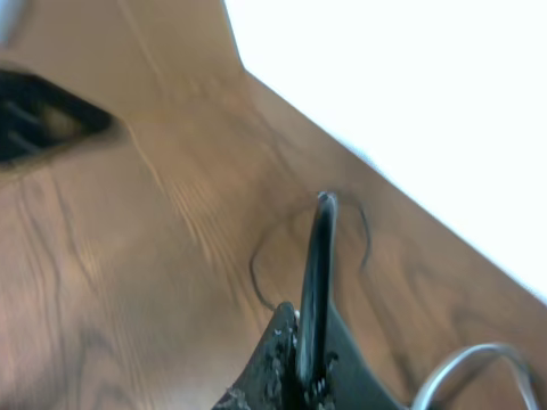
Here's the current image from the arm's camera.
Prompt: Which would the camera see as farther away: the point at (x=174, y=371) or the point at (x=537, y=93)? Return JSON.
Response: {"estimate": "point at (x=174, y=371)"}

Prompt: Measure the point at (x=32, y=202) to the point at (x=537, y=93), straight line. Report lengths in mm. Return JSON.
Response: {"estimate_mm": 921}

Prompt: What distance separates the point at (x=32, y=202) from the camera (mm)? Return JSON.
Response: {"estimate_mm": 826}

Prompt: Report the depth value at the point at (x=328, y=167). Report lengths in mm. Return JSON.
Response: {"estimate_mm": 722}

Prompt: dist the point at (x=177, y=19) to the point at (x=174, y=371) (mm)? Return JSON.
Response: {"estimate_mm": 738}

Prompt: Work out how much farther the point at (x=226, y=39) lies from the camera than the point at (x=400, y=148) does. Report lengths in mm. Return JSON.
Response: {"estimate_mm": 347}

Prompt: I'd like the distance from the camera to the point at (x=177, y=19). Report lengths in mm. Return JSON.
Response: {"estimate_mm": 854}

